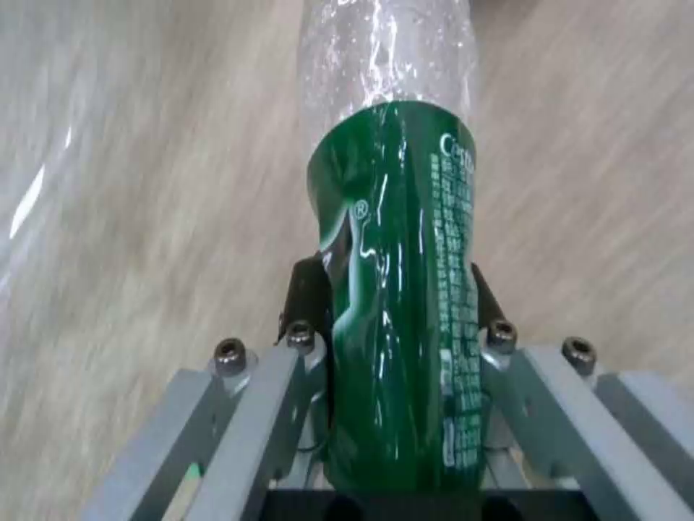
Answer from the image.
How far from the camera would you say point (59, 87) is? roughly 24.8 centimeters
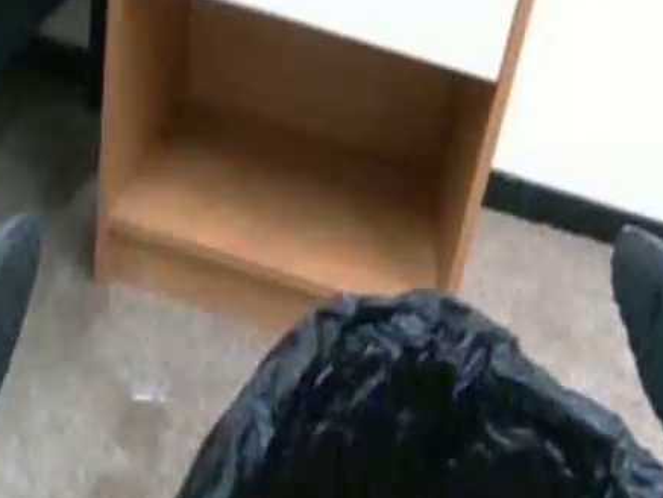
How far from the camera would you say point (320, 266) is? roughly 79.0 centimeters
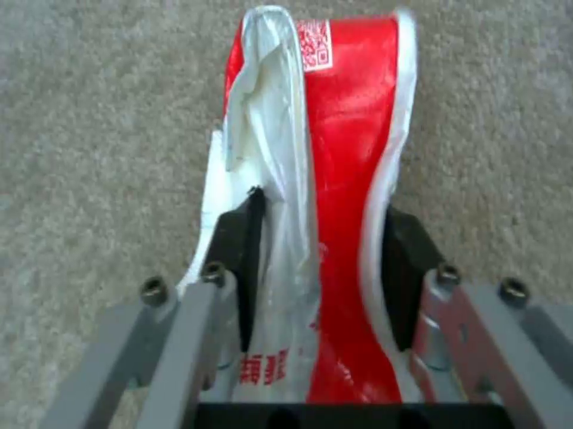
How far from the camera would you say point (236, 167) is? roughly 12.4 centimeters
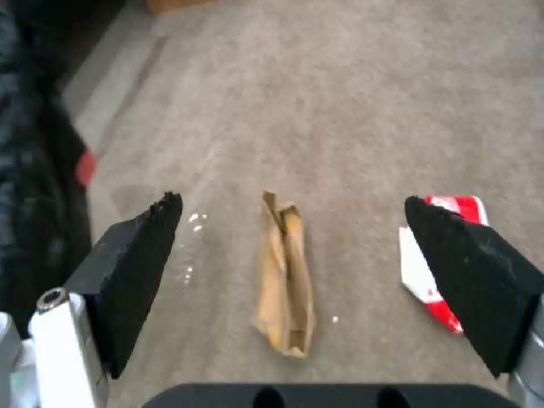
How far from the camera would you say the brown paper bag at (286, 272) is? roughly 37.2 centimeters
